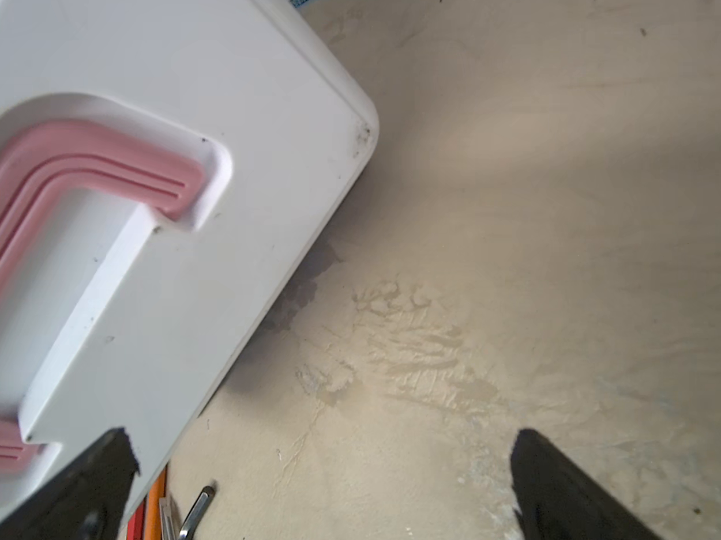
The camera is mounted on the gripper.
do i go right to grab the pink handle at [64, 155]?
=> No
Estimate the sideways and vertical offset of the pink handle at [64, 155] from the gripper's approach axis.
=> Left by 8.5 cm, then up by 5.0 cm
